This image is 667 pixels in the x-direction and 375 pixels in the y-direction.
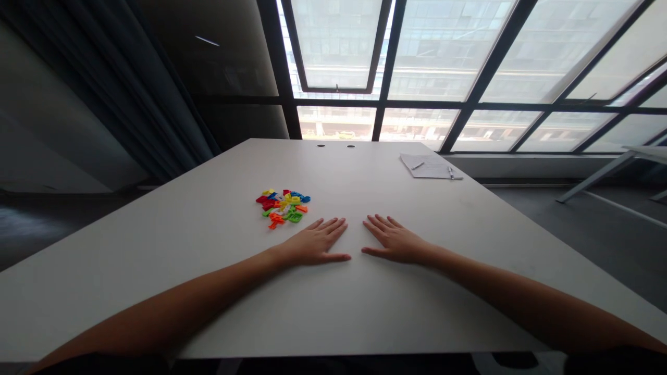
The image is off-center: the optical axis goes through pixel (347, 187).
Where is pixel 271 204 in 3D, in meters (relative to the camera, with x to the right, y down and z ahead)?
(-0.233, 0.071, 0.501)

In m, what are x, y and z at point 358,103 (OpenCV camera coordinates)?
(0.105, -0.997, 1.461)

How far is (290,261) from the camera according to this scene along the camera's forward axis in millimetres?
315

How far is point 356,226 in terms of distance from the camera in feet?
1.470

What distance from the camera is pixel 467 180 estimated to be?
0.695 metres

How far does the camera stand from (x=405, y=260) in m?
0.335

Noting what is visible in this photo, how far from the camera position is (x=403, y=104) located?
1523mm

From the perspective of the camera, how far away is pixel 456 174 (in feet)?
2.390

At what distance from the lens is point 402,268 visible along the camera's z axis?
328 mm

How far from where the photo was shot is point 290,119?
155.6 centimetres

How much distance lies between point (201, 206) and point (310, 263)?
0.699 metres

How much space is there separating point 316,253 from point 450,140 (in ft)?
6.571

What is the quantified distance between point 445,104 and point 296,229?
6.412ft

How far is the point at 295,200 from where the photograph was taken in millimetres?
521

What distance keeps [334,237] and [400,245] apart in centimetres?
15.2

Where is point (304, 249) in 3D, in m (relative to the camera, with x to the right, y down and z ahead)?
(-0.087, 0.171, 0.336)

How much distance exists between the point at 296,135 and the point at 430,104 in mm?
1370

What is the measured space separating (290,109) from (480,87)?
1.653 meters
